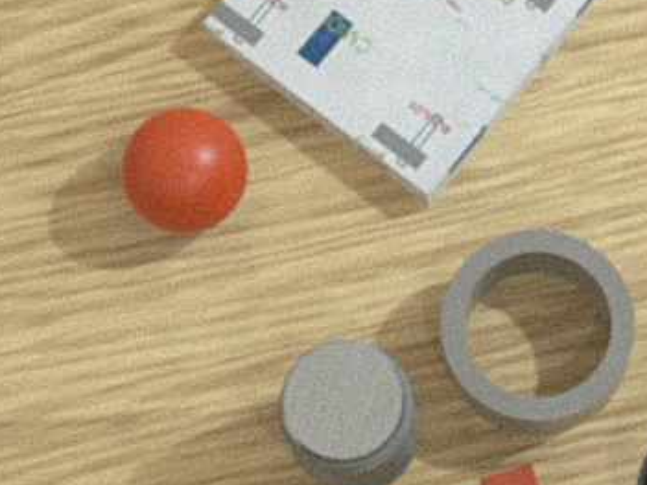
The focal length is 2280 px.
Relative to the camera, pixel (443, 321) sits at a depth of 116.1 cm.
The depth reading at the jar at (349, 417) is 109.6 cm.
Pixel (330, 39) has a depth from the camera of 122.7 cm.
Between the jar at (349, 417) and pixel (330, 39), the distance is 23.3 cm.
